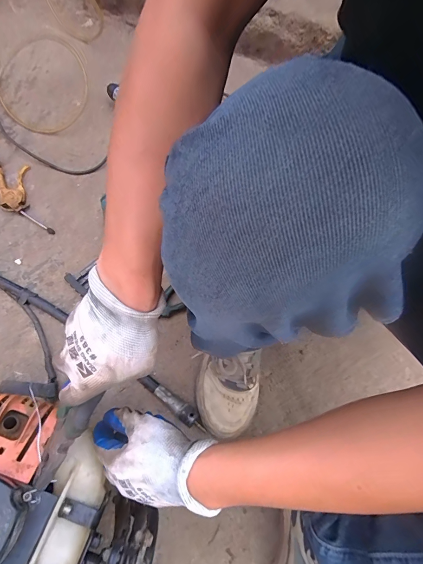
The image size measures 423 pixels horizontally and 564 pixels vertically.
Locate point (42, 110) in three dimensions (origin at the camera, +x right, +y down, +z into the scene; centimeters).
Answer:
(-44.5, -44.4, 84.9)

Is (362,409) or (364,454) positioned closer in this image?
(364,454)

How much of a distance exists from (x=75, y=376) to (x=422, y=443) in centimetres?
27.8

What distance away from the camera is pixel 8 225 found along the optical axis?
691 mm

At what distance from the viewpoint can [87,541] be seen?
0.325m

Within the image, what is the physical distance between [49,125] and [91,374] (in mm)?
790

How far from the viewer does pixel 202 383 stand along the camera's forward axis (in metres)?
0.559

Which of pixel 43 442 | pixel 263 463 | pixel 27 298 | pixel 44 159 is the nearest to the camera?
pixel 263 463

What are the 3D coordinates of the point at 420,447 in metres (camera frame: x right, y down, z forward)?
(0.146, 0.117, 0.235)

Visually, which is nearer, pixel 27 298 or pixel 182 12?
pixel 182 12

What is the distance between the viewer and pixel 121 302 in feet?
0.890

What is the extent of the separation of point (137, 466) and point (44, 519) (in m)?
0.115

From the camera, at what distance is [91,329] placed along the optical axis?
283 millimetres

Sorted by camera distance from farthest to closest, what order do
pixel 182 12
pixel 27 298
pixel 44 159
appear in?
1. pixel 44 159
2. pixel 27 298
3. pixel 182 12

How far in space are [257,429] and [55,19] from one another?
4.149 ft

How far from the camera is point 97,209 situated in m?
0.733

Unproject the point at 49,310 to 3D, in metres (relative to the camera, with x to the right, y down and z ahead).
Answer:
(-0.309, 0.056, 0.590)

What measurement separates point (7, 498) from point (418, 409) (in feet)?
1.178

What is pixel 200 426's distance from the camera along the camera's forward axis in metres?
0.533

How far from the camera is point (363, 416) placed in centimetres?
27.1

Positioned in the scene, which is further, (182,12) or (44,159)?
(44,159)

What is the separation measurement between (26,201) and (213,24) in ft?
2.068

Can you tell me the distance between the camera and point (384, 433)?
0.252m
